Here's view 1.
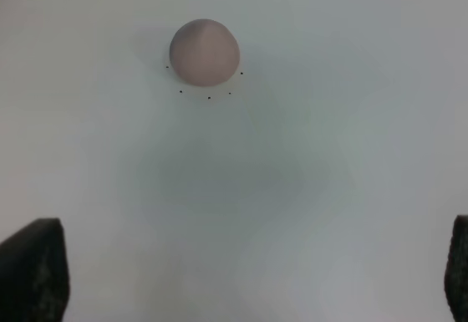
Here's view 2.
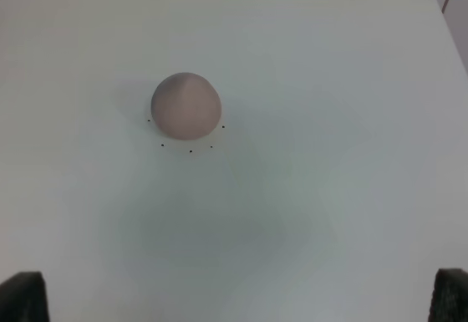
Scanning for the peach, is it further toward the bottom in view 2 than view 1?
Yes.
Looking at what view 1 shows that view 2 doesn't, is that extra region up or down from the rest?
Down.
